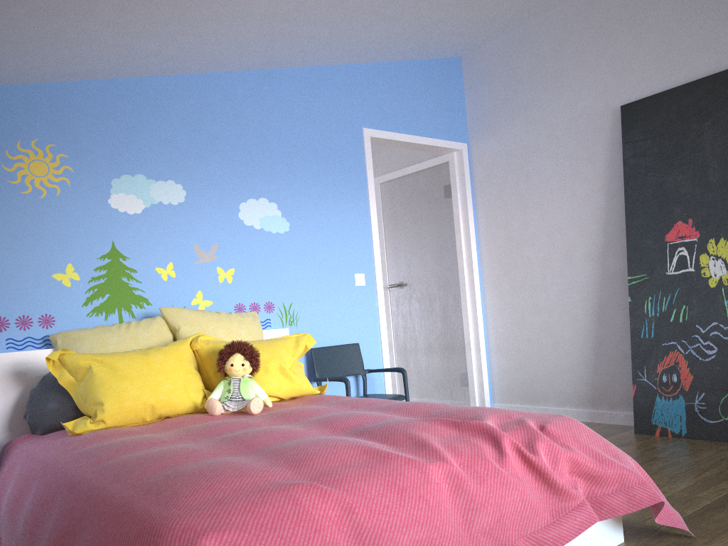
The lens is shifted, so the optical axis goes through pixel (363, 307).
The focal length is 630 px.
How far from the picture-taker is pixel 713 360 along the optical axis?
3.43 metres

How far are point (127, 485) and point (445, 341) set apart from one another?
3707 millimetres

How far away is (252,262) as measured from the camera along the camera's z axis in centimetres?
372

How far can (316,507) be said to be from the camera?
144cm

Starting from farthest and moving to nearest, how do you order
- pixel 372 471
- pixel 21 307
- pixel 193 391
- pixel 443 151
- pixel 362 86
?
pixel 443 151 → pixel 362 86 → pixel 21 307 → pixel 193 391 → pixel 372 471

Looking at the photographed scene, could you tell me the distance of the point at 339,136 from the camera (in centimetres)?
418

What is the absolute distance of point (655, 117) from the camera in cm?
375

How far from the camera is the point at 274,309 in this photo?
379cm

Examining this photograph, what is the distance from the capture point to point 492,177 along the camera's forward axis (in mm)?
4805

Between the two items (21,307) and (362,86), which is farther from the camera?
(362,86)

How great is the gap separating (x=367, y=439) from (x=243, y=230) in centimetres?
209

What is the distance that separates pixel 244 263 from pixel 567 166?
2.28 meters

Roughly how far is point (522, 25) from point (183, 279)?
9.92 ft

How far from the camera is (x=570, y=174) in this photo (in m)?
4.27

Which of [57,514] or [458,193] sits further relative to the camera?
[458,193]

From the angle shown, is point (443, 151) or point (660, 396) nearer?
point (660, 396)

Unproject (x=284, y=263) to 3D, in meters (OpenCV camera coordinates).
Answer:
(-0.49, -0.27, 3.86)

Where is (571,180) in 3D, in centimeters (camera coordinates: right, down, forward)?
(141, -86, 427)

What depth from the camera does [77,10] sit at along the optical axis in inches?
95.7

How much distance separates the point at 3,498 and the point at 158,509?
131 centimetres

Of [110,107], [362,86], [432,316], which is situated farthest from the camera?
[432,316]

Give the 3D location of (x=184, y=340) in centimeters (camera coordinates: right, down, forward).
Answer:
(-81, 15, 285)

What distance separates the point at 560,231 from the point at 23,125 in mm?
3296
